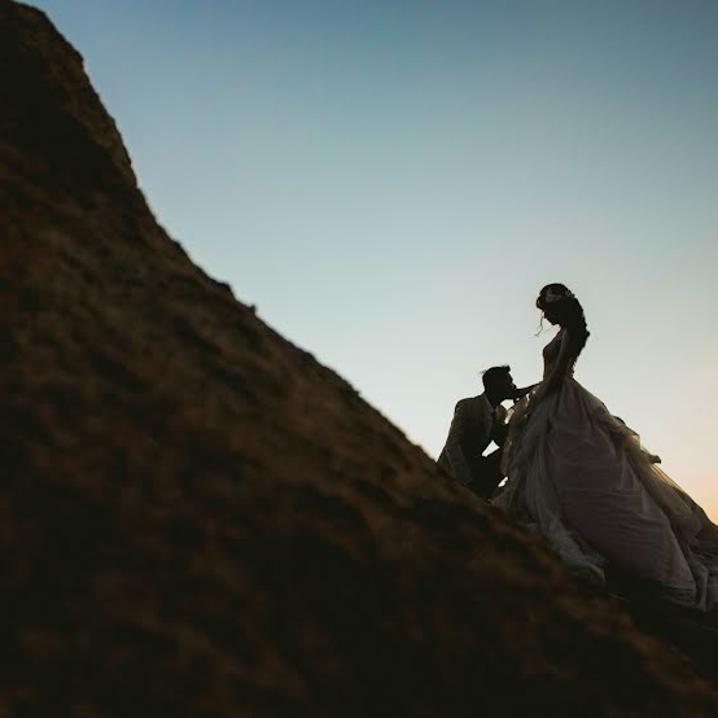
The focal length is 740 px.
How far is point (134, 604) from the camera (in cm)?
103.4
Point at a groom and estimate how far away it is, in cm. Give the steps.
Location: (480, 434)
Opposite edges: (465, 486), (498, 367)
Size in pixels = √((498 - 465)² + (486 - 367)²) = 123 px
Real size ≈ 73.1 cm
Distance from the camera = focal length · real size / size in pixels = 740 · 73.1 / 123 = 439.8 cm
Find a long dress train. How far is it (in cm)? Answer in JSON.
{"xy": [620, 503], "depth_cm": 334.7}
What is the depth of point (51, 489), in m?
1.075
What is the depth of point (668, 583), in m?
3.173
